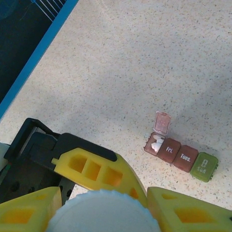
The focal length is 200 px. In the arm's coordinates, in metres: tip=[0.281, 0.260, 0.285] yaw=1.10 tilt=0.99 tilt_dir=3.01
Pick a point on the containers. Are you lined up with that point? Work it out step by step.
Containers: at (179, 154)
Going straight down, the gripper lands at: (103, 196)
Offset right in the picture ≈ 0.011 m
Offset up in the picture ≈ 0.083 m
Picture right, in the arm's axes = (cos(yaw), sin(yaw)) = (cos(1.10), sin(1.10)) = (0.454, 0.891)
Picture up, in the arm's axes = (-sin(yaw), cos(yaw)) = (-0.891, 0.454)
Move = offset right * picture right + offset up * picture up = 0.011 * (0.454, 0.891) + 0.083 * (-0.891, 0.454) = (-0.069, 0.047) m
New position = tip + move = (0.281, 0.260) + (-0.069, 0.047) = (0.212, 0.307) m
Distance to move = sqrt((-0.069)^2 + 0.047^2) = 0.083 m
Lined up (within 0.02 m)? 0.083 >= 0.02, so no
